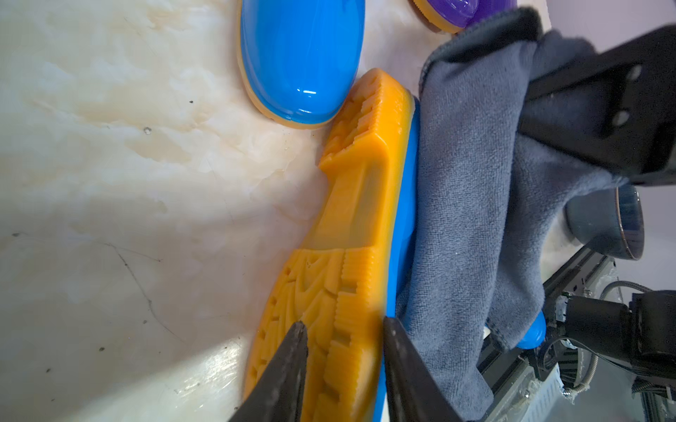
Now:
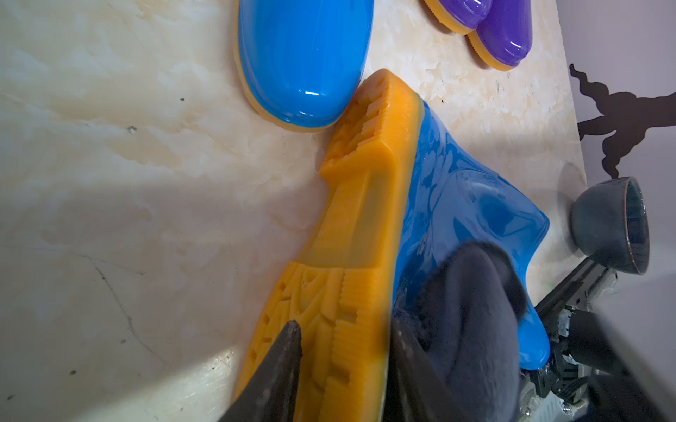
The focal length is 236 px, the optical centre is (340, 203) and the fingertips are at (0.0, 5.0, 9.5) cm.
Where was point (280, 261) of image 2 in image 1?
[285, 249]
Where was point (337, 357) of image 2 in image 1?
[339, 323]
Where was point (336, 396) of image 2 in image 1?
[339, 355]
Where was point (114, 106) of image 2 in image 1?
[131, 110]
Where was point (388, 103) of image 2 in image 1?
[381, 100]
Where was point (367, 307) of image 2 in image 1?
[365, 278]
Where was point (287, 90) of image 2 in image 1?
[287, 90]
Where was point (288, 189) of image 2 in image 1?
[290, 182]
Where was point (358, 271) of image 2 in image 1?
[357, 250]
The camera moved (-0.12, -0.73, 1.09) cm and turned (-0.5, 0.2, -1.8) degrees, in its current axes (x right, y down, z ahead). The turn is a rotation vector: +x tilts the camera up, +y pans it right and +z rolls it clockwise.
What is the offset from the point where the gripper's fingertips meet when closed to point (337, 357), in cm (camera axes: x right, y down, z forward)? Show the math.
Match in image 1: (339, 323)
Lens distortion: small
With the camera's turn undone = (339, 323) rotated by (0.5, -0.2, 1.8) degrees = (334, 320)
Parallax in y = 320 - 357 = -37 px
Pixels from centre = 320 - 203 = 117 px
Depth = (focal length · move down - pixels from centre · move ahead) / parallax = (236 · (-0.73) - 117 · 1.09) / (-37) = (-172.28 - 127.53) / (-37) = -299.81 / (-37) = 8.1 cm
Right of the camera ≈ -0.1 cm
Down from the camera ≈ 5.0 cm
Offset = (right, down, depth) - fingertips = (-0.1, 5.0, 8.1) - (0.0, 5.0, 9.5) = (-0.1, 0.0, -1.4) cm
Would closing now pinch that exact spot? yes
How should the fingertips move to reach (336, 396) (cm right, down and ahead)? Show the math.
Match in image 1: (339, 355)
Lens distortion: small
With the camera's turn undone = (339, 355) rotated by (0.5, -0.2, 1.8) degrees = (333, 352)
Parallax in y = 352 - 396 = -44 px
Pixels from centre = 352 - 203 = 149 px
Depth = (focal length · move down - pixels from centre · move ahead) / parallax = (236 · (-0.73) - 149 · 1.09) / (-44) = (-172.28 - 162.41) / (-44) = -334.69 / (-44) = 7.6 cm
Right of the camera ≈ -0.1 cm
Down from the camera ≈ 5.8 cm
Offset = (right, down, depth) - fingertips = (-0.1, 5.8, 7.6) - (0.0, 5.0, 9.5) = (-0.1, 0.8, -1.9) cm
Would closing now pinch that exact spot? yes
